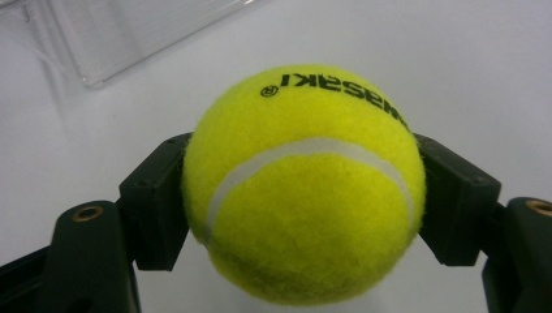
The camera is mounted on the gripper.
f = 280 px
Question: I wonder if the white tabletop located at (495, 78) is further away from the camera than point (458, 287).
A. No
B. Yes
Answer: B. Yes

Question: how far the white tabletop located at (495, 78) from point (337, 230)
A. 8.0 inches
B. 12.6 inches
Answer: A. 8.0 inches

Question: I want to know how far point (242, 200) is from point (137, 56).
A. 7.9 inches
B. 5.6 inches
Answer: A. 7.9 inches

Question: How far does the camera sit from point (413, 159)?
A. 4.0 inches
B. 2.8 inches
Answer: B. 2.8 inches

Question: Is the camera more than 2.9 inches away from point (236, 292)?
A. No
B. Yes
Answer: B. Yes

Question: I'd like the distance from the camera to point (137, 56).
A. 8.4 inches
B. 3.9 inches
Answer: A. 8.4 inches

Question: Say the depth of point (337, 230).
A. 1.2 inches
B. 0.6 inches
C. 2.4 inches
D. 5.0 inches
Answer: C. 2.4 inches

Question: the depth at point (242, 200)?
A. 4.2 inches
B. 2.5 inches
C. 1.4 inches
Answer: B. 2.5 inches

